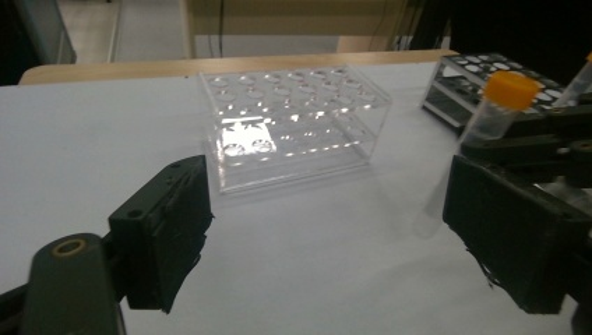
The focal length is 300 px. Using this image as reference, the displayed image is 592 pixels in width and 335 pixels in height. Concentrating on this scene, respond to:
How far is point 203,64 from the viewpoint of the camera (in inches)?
18.82

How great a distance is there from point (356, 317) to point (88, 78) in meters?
0.44

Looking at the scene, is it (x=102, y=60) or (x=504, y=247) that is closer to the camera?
(x=504, y=247)

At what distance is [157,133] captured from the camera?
11.99 inches

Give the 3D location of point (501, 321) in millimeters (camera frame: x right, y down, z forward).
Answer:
(138, 103, 200)

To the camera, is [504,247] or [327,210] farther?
[327,210]

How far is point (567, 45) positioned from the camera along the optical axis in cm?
99.7

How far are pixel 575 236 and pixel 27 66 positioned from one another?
153.3cm

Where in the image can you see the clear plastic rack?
(292, 126)

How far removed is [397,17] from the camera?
168.1 cm

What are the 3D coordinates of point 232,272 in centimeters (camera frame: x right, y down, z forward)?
(-4.1, 7.1, 20.2)

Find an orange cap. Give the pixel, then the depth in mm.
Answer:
[513, 90], 132 mm

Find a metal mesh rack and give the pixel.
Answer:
(481, 77)

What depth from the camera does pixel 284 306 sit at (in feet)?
0.62

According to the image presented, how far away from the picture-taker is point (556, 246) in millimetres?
63

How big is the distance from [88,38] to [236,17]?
1.34m

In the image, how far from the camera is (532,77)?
13.68 inches

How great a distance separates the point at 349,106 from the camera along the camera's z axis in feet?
0.83

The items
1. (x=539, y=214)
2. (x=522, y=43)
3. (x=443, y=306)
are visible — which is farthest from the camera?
(x=522, y=43)

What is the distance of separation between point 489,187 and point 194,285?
0.576 ft
